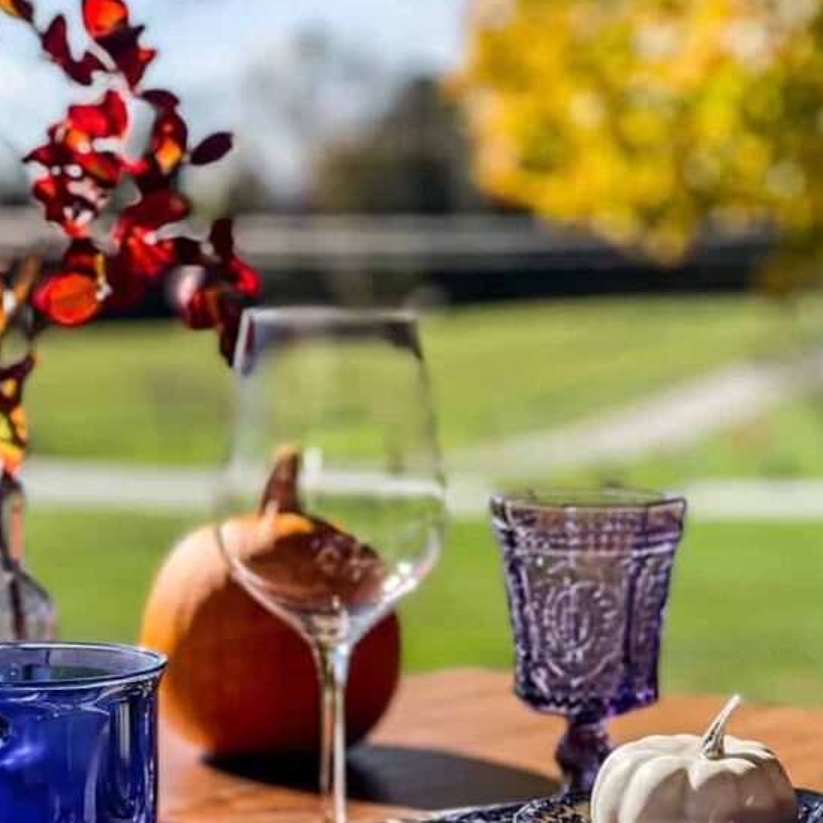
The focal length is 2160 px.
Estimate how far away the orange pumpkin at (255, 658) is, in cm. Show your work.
Opposite edges: (138, 640), (402, 640)
Real size ≈ 18.2 cm
Size in pixels = 402 - 138 = 264 px
Depth = focal length × real size / size in pixels = 2160 × 18.2 / 264 = 148.9 cm
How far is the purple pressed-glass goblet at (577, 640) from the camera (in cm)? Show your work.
Opposite edges: (577, 491), (583, 792)
Real size ≈ 16.3 cm
Size in pixels = √((583 - 577)² + (792 - 491)²) = 301 px
Depth = focal length × real size / size in pixels = 2160 × 16.3 / 301 = 117.0 cm
